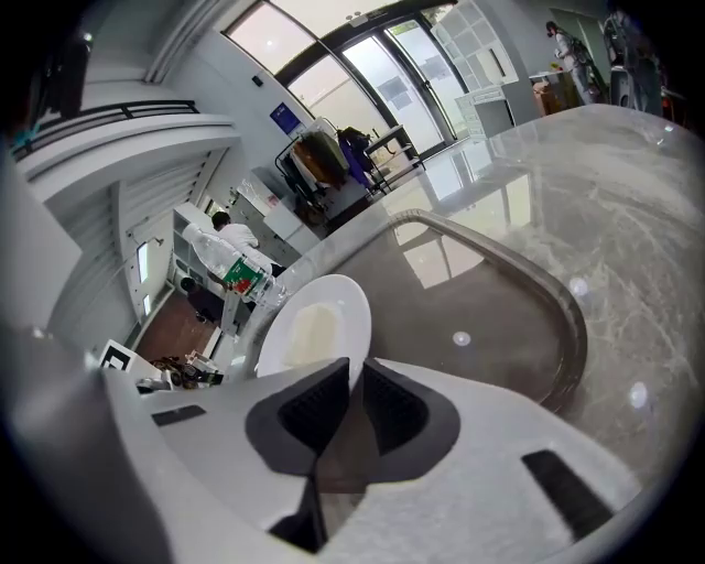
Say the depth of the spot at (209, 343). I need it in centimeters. 407 centimeters
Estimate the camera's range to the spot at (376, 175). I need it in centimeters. 252 centimeters
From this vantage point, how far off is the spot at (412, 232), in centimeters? 20 centimeters
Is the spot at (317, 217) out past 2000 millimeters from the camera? yep
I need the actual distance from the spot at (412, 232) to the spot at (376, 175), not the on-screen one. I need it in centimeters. 286 centimeters
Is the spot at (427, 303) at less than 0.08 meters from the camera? nope
